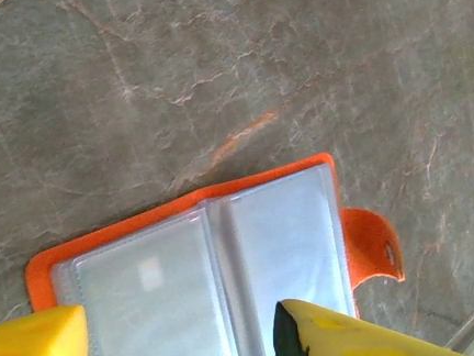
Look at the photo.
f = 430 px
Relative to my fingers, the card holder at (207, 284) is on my right.
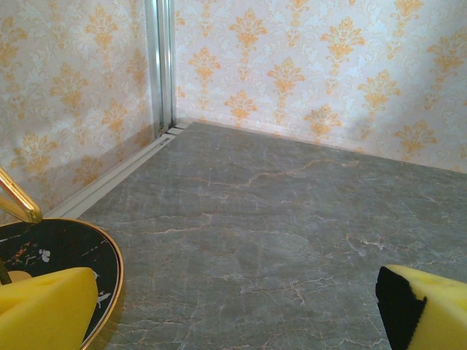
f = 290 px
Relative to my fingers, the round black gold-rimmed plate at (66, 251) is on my left.
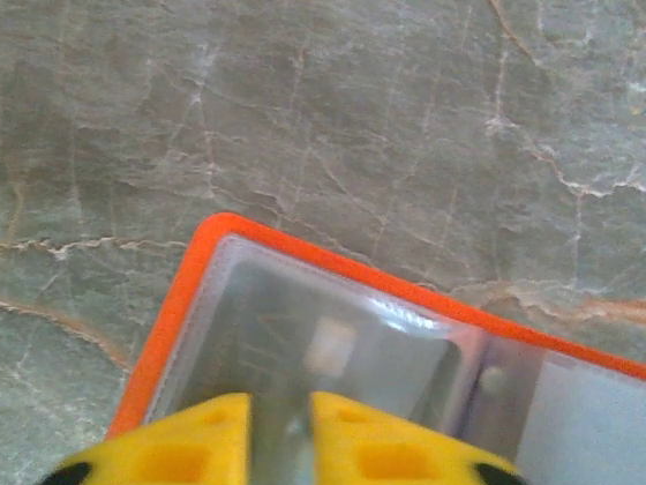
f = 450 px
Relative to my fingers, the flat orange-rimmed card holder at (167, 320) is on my left.
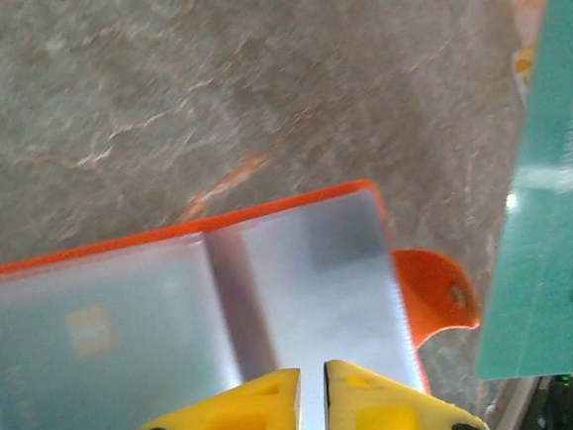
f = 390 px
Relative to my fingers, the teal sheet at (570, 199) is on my right.
